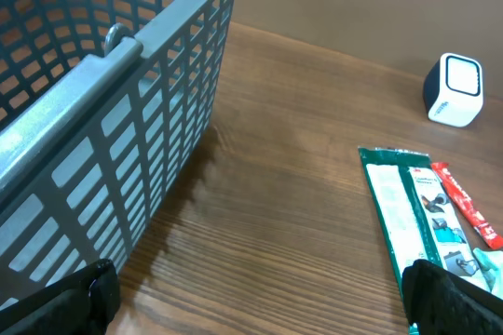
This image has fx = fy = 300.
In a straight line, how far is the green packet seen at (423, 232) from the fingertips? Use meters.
approx. 0.407 metres
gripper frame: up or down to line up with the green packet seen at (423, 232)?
down
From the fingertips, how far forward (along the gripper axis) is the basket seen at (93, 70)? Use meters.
approx. 0.072 metres
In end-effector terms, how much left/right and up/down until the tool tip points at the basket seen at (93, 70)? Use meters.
0.078 metres left / 0.052 metres up
